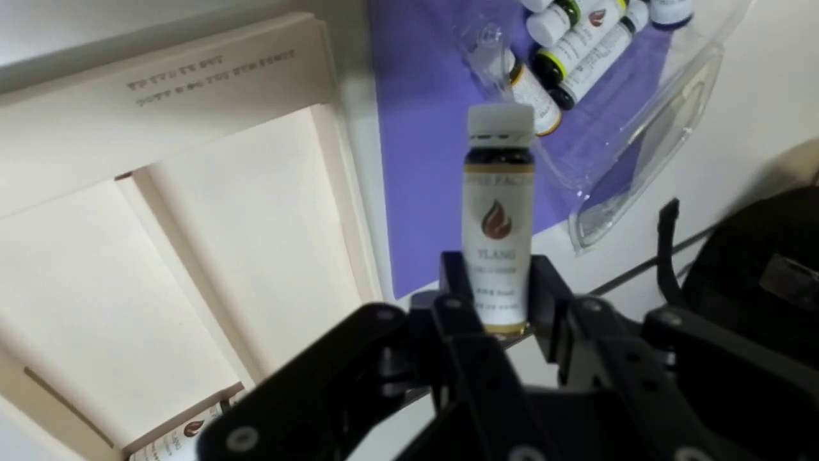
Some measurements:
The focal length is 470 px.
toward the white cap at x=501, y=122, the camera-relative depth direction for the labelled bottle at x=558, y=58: closer
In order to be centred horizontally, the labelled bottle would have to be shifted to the left.
